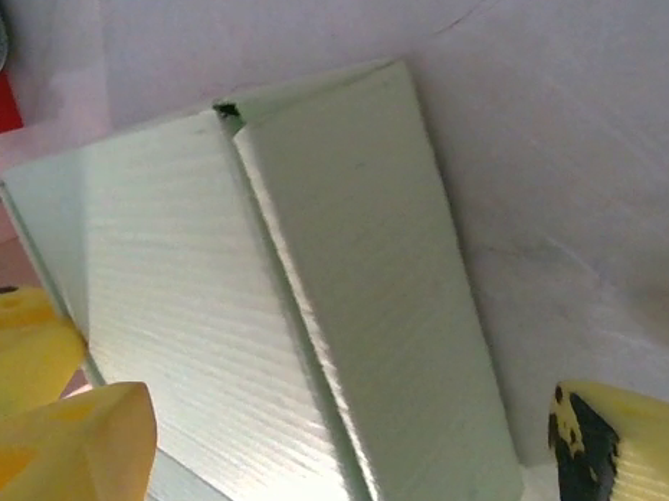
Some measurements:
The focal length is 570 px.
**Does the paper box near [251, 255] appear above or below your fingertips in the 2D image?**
above

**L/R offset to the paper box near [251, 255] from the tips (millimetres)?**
16 millimetres to the left

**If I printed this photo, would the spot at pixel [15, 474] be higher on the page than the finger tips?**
no

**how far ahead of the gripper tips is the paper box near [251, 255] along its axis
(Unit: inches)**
0.4 inches

